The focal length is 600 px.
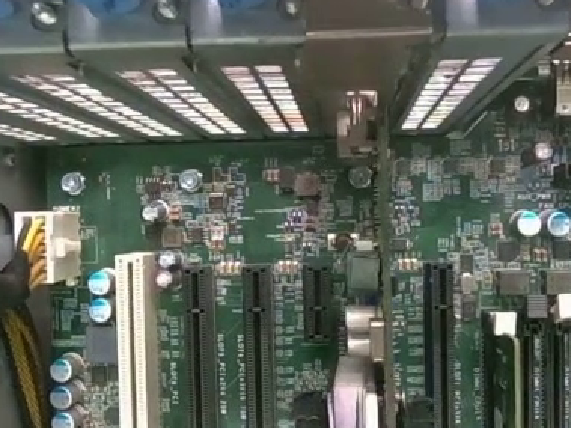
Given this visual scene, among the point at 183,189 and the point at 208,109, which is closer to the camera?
the point at 208,109

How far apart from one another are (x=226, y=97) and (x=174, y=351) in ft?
0.346

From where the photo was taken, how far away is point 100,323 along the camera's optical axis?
0.209 m

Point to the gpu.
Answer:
[360,374]

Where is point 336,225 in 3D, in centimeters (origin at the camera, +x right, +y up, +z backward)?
(1.8, -0.4, -20.5)

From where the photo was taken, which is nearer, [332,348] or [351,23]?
[351,23]

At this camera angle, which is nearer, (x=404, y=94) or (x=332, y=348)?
(x=404, y=94)

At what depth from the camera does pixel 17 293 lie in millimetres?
166

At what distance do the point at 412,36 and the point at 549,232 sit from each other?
12.5 cm

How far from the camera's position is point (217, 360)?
8.18 inches

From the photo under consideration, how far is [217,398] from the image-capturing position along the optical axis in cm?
20.7

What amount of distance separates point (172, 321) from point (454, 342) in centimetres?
9.8

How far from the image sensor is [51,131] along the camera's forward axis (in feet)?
0.610

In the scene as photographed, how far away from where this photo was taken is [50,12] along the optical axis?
100 mm

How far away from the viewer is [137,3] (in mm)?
97

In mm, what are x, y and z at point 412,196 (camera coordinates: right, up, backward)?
(44, 6, -202)

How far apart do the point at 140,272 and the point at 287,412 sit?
0.227 ft

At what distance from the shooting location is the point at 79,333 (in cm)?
21.4
